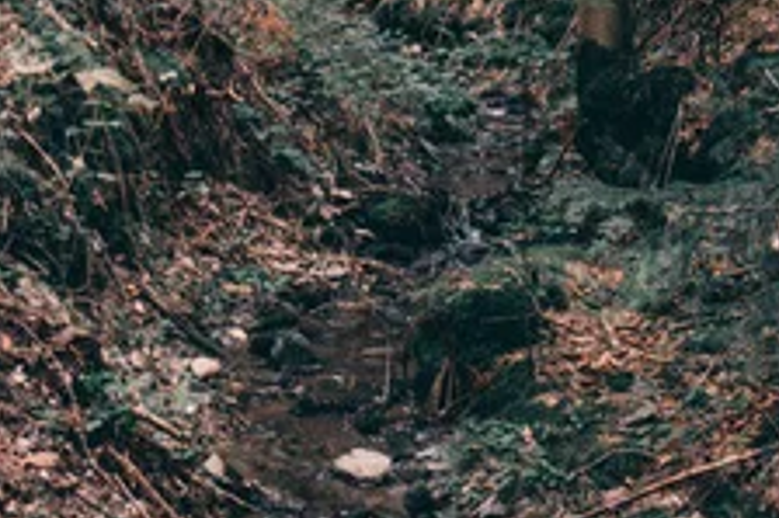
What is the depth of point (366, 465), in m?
6.320
